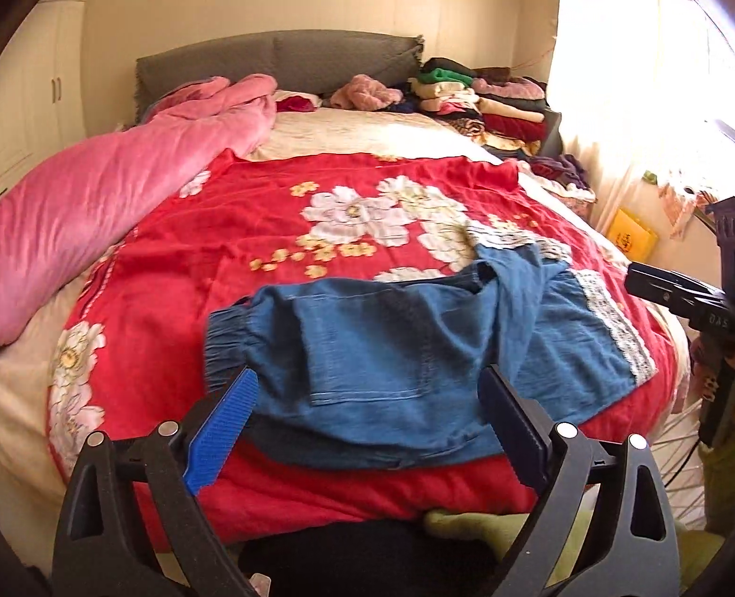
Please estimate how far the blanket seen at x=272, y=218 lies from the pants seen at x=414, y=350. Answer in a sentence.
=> The distance is about 10.8 in.
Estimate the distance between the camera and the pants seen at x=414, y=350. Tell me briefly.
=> Roughly 9.4 in.
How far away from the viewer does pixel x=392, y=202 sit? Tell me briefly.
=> Roughly 18.0 in.
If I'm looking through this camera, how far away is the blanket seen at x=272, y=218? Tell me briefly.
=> Roughly 15.1 in from the viewpoint.
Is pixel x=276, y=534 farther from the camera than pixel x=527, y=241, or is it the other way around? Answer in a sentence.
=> It's pixel x=527, y=241.
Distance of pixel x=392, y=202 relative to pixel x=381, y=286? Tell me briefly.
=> Approximately 9.6 in.
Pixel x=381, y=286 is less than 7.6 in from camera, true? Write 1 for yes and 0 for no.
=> 0
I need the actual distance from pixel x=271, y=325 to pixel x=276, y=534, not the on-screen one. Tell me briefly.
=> About 6.3 in, straight-line.
